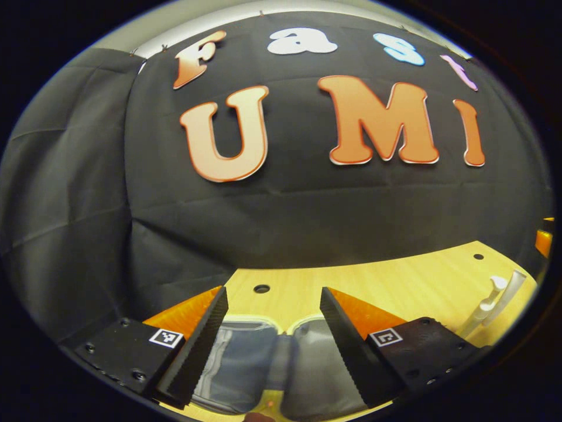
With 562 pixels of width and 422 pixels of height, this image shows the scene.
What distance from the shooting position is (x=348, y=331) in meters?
0.08

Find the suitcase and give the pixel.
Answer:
(262, 363)

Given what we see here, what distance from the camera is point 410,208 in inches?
20.65

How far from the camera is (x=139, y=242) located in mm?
661

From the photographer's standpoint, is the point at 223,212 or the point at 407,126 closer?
the point at 407,126

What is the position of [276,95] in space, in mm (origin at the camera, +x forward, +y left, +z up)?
(466, 10, 397)

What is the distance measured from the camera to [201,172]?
58.9 centimetres

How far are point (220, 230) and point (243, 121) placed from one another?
44.3 cm

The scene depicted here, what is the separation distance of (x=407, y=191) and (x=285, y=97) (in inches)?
19.86

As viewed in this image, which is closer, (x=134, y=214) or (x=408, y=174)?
(x=408, y=174)

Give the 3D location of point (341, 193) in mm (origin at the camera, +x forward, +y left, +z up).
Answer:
(555, -186, 63)

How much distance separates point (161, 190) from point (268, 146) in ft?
1.55

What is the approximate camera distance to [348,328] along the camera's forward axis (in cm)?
7.8

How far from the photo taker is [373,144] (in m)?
0.47

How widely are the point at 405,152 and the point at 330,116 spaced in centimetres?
26.2

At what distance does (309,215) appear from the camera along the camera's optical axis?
59.7 cm

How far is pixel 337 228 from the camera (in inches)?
23.56
